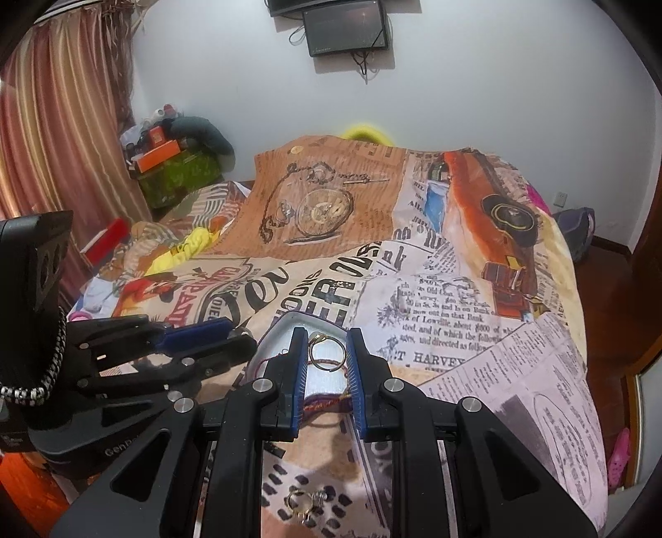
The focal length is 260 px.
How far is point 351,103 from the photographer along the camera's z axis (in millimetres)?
1107

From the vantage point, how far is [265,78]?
1111 millimetres

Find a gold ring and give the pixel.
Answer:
(327,353)

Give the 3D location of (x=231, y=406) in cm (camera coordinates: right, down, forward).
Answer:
(-2.7, 4.0, 6.6)

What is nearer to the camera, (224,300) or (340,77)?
(224,300)

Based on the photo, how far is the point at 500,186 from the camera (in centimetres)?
47.8

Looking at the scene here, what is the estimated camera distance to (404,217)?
43.1cm

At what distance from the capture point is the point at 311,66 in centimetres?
100.6

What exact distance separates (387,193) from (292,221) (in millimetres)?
206

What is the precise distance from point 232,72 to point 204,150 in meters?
0.55

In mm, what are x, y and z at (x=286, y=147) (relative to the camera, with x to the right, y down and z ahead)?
(-97, -336, 619)

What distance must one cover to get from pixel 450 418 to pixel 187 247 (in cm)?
63.3

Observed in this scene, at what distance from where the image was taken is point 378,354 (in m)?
0.22

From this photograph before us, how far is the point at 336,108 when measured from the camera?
115.1 centimetres

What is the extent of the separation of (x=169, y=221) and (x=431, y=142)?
1.32 metres

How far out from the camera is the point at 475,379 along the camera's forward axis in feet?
0.58

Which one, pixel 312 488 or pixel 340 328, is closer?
pixel 312 488
